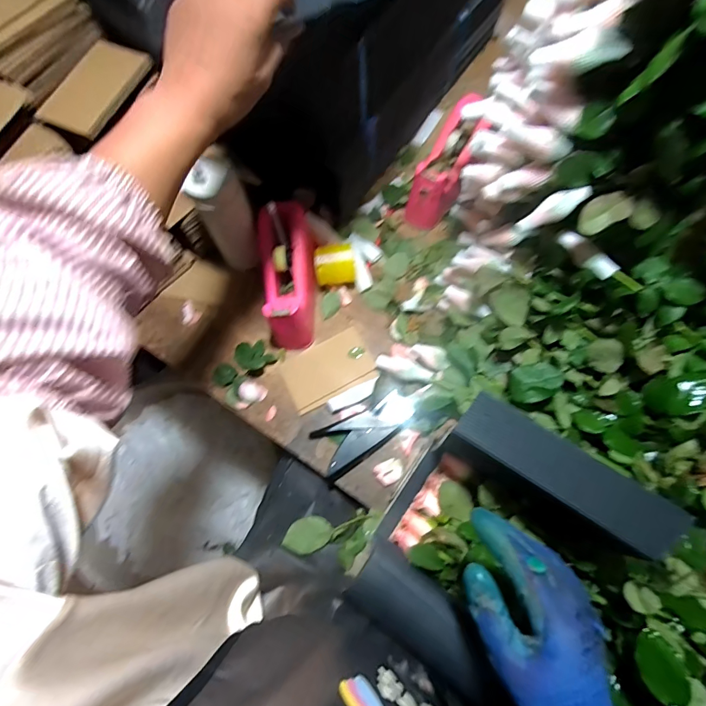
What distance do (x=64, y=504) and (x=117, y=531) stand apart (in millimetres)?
1017

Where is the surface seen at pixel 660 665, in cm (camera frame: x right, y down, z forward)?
(28.8, 29.2, 37.2)

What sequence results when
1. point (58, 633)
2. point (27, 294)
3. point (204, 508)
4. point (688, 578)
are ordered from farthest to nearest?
point (204, 508), point (688, 578), point (27, 294), point (58, 633)

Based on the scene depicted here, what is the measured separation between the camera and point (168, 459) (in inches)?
41.52

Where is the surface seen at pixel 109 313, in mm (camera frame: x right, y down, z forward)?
(-157, -26, 256)

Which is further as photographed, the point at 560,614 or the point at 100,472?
the point at 560,614

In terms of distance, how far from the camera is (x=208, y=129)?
31.0cm

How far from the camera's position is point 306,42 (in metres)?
0.434

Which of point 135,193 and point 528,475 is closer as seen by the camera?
point 135,193

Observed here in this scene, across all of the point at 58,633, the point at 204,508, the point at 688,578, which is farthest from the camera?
the point at 204,508

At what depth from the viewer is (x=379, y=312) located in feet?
2.101

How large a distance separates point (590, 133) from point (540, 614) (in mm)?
458

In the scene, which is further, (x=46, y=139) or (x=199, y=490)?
(x=199, y=490)

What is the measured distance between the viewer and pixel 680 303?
0.458 m

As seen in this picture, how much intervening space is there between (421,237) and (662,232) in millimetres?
333

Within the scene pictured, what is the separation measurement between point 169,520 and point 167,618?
2.838ft

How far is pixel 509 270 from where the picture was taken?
1.768ft

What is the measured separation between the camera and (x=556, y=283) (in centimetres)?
54.5

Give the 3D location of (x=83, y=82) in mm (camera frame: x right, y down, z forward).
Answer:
(-358, -358, 527)

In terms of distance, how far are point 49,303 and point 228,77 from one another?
0.211 metres

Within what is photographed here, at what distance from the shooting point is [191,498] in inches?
40.19

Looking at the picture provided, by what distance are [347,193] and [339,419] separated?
1.219 ft

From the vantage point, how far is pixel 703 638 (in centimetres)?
43.6
